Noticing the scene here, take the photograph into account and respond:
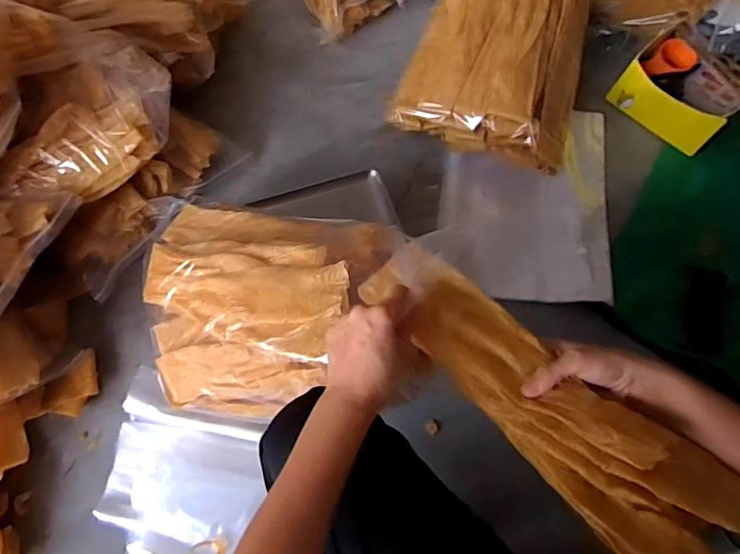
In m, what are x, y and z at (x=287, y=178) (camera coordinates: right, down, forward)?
(-0.166, -0.195, 0.968)

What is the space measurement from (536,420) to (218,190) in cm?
72.8

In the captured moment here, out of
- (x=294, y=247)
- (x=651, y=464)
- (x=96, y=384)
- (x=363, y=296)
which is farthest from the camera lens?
(x=96, y=384)

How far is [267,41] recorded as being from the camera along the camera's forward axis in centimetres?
110.9

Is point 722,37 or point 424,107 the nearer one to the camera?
point 424,107

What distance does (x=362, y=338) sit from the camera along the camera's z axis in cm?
42.1

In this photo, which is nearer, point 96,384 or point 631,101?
point 96,384

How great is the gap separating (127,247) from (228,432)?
0.381 meters

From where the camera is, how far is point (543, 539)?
74.1 centimetres

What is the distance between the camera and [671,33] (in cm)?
107.2

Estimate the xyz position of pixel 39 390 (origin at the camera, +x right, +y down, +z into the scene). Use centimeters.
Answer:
(-55.8, 19.2, 79.3)

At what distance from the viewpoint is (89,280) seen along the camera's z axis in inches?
32.59

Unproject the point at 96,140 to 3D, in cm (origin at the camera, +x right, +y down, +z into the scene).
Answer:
(-42.7, -21.1, 74.3)

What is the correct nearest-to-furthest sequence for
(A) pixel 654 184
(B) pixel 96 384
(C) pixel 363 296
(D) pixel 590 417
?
(D) pixel 590 417, (C) pixel 363 296, (B) pixel 96 384, (A) pixel 654 184

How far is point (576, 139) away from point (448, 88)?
333 mm

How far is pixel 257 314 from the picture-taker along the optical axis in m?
0.582

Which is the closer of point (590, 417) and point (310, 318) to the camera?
point (590, 417)

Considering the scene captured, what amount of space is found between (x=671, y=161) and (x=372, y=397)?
93.7 cm

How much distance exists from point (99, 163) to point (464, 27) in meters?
0.686

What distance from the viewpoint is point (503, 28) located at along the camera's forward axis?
92.1 cm

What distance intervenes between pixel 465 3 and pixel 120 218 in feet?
2.455

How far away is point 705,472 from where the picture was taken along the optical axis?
395 millimetres

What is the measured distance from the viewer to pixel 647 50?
1053 millimetres
